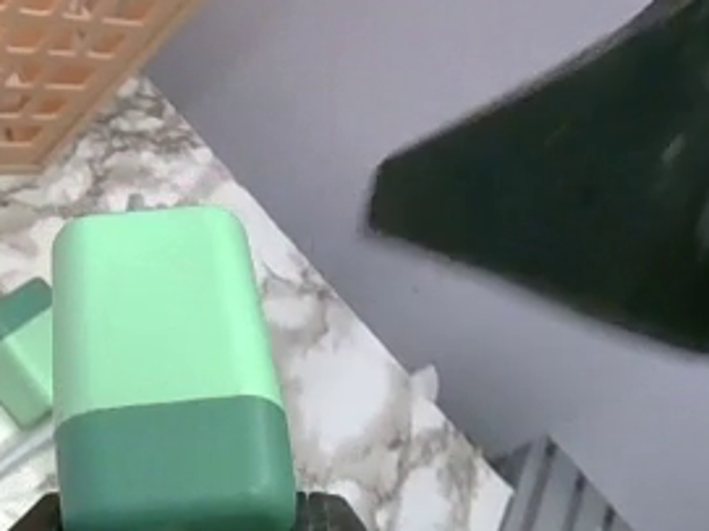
<question>Determine whether pixel <333, 474> is positioned at a distance of less than 100 centimetres from the camera. Return JSON.</question>
<answer>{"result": true}</answer>
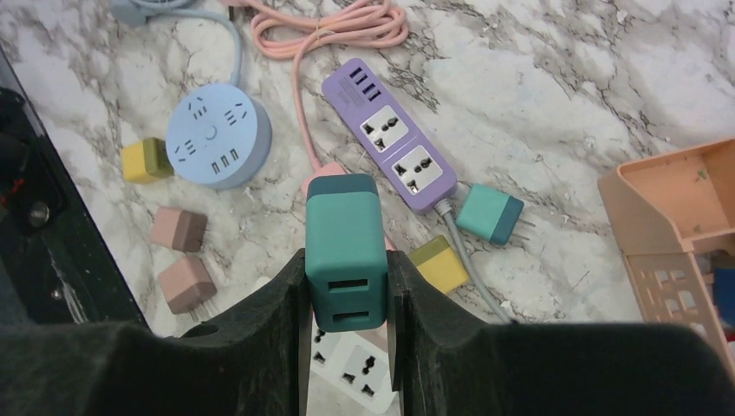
<question>Determine whether pixel <663, 366> is positioned at a distance of less than 1 centimetre from the camera. Return JSON.</question>
<answer>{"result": false}</answer>
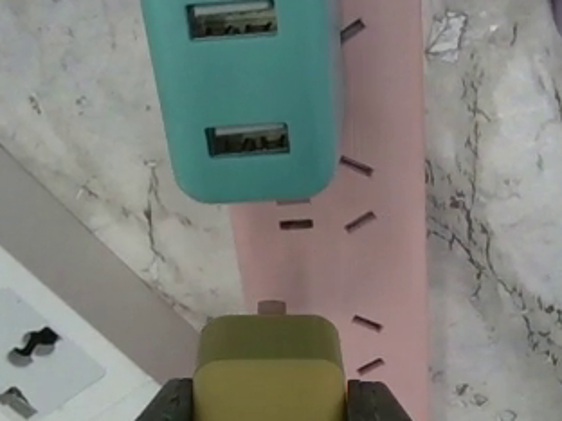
<question>Determine whether pixel <361, 76> is positioned at a distance of less than 30 centimetres from the camera. Return JSON.</question>
<answer>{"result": true}</answer>
